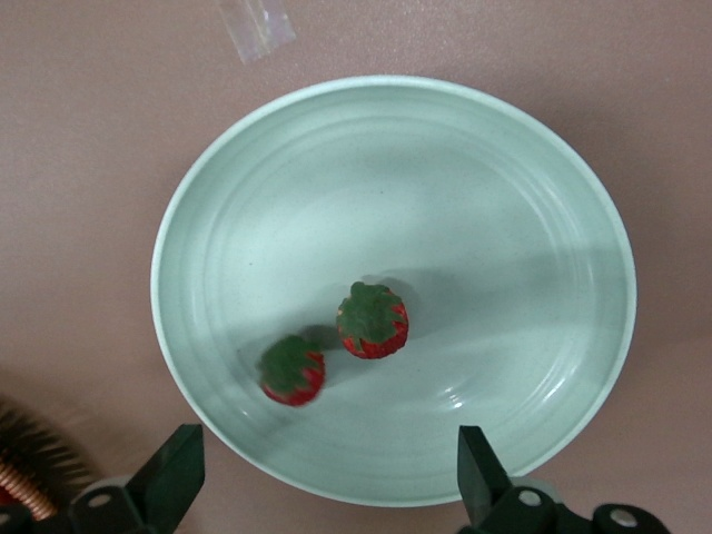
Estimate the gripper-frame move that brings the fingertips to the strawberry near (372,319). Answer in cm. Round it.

2cm to the right / 4cm up / 1cm forward

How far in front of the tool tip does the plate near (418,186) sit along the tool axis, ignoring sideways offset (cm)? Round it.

2cm

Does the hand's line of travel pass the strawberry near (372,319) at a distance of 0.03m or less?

no

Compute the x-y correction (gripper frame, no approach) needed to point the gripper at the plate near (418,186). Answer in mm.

35mm to the right / 96mm up

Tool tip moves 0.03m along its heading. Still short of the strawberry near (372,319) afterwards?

no

